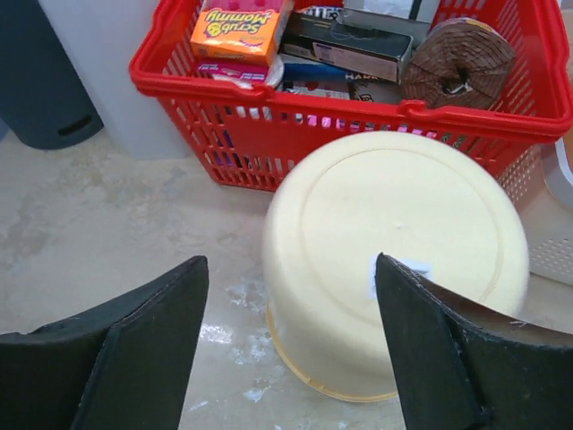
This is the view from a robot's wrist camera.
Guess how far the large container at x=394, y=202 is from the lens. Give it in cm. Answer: Maybe 26.9 cm.
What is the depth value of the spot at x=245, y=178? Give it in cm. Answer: Somewhere near 54.2 cm.
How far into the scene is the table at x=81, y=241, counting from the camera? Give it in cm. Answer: The camera is 54.1 cm from the table at x=81, y=241.
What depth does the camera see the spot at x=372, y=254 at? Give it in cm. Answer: That's 25.0 cm.
